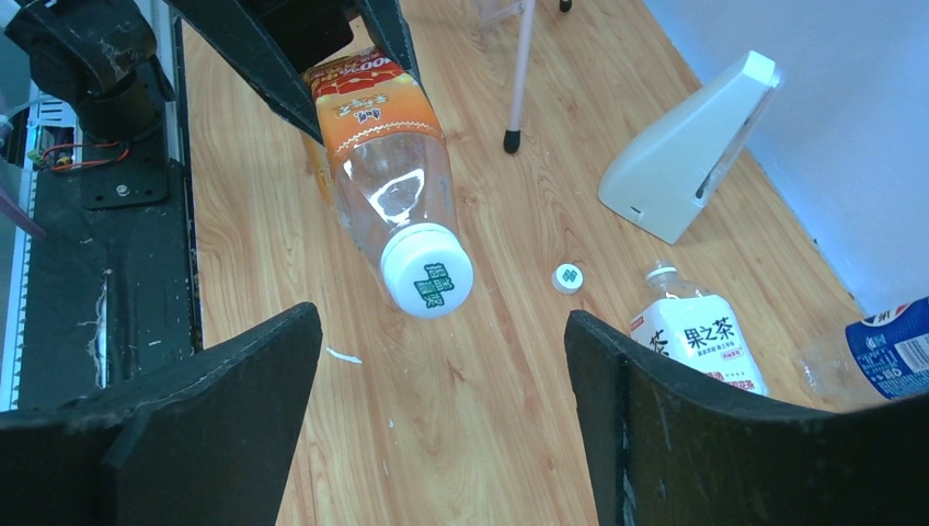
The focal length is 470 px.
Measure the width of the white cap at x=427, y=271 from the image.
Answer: 2.9 cm.
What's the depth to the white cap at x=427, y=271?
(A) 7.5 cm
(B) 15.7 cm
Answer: (B) 15.7 cm
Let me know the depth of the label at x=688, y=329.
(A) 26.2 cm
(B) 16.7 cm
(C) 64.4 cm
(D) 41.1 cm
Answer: (D) 41.1 cm
